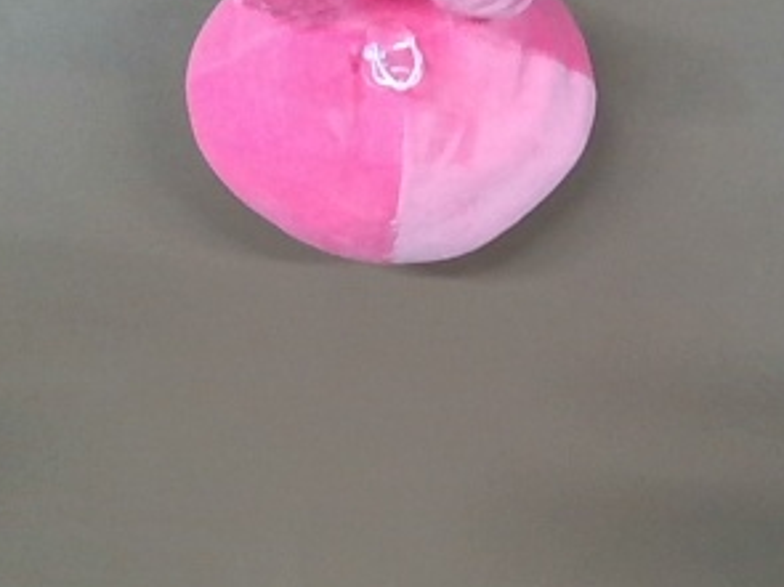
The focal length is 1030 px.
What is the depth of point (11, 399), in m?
0.571
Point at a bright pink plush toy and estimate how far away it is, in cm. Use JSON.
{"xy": [392, 94], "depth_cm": 40.1}
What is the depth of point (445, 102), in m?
0.409
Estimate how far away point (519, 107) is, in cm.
43.0
